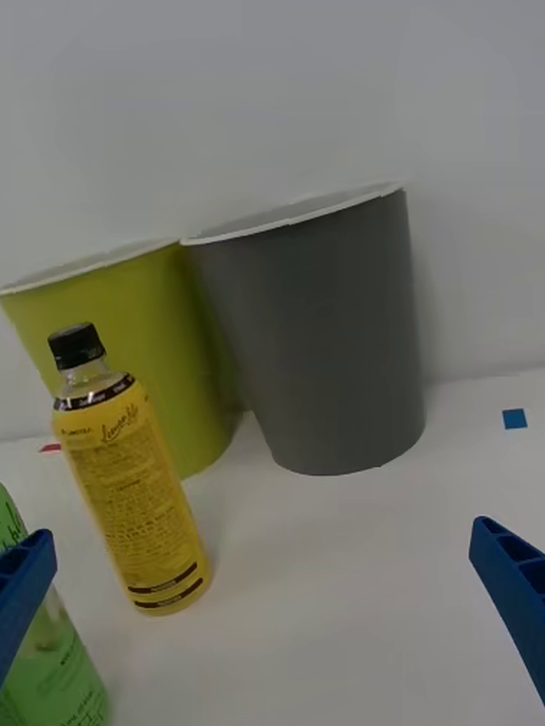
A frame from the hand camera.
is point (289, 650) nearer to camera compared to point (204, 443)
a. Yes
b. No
a
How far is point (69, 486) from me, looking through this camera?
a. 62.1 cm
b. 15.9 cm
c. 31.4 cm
a
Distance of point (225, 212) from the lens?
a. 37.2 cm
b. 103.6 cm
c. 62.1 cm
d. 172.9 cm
c
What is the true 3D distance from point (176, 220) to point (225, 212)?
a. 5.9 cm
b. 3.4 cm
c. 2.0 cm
a
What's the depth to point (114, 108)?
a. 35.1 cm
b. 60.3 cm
b
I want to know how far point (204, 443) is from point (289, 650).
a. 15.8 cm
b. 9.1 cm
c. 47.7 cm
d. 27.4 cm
d
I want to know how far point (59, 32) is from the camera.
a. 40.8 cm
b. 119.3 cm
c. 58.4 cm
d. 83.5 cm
c
